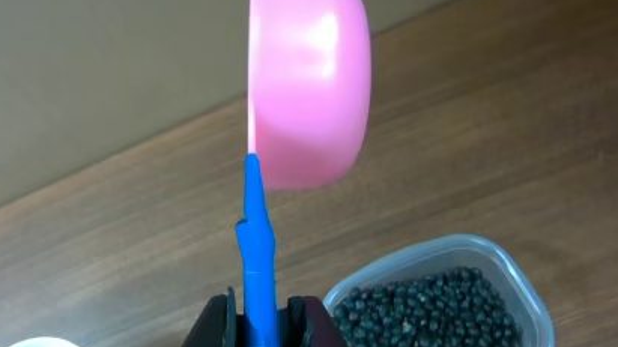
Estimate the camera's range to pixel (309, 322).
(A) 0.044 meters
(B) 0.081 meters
B
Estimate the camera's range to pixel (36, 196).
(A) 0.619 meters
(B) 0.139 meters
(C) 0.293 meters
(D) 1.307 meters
A
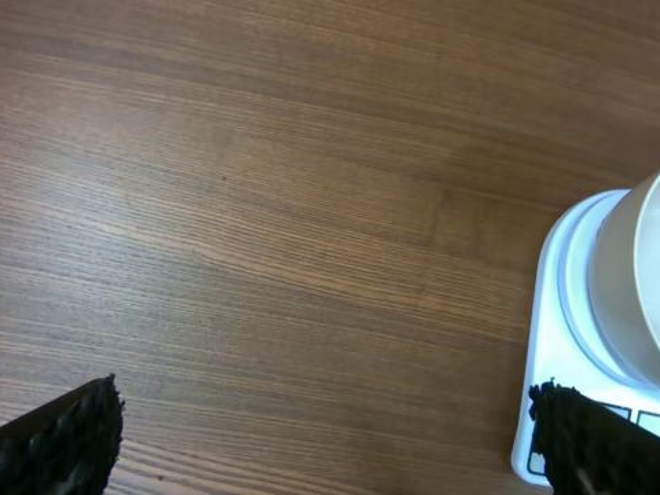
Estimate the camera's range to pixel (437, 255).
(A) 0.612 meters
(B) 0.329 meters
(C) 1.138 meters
B
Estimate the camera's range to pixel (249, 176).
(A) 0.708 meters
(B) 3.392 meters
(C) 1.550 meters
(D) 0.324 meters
D
